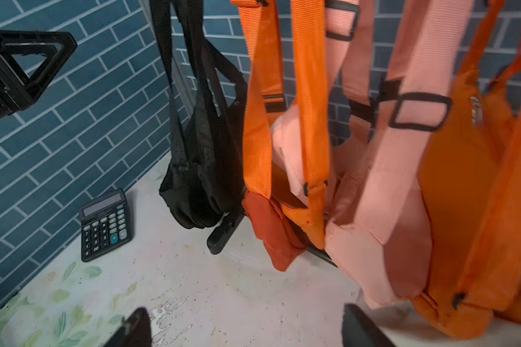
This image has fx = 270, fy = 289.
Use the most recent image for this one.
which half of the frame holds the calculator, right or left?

left

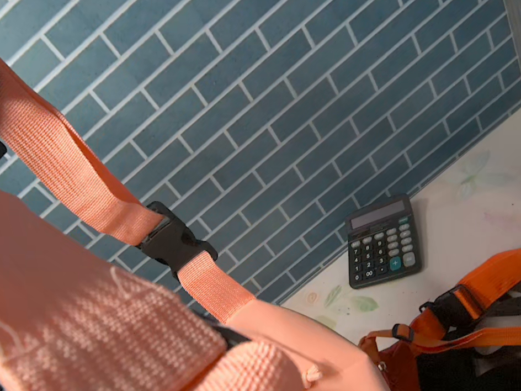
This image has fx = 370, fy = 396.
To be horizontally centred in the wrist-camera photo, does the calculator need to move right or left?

left

